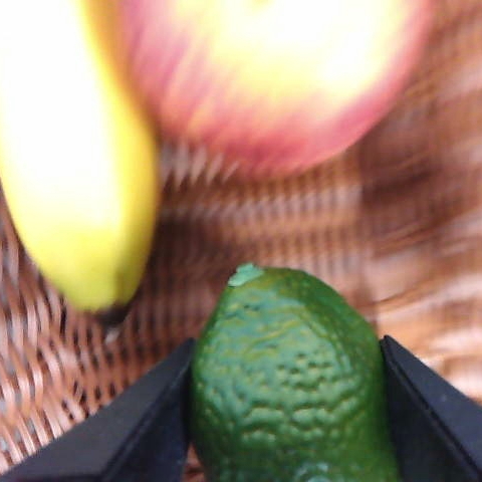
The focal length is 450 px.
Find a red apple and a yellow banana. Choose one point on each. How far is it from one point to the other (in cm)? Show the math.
Red apple: at (276, 84), depth ≈ 10.4 cm
Yellow banana: at (75, 148), depth ≈ 12.7 cm
Gap across the image ≈ 5.7 cm
Depth gap = 12.7 - 10.4 = 2.3 cm
Total distance = √(gap across the image² + depth gap²) = √(5.7² + 2.3²) = 6.1 cm
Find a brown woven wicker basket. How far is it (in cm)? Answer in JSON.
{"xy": [457, 225], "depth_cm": 16.0}
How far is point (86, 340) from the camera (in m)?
0.172
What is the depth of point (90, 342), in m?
0.172
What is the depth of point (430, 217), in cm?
16.3
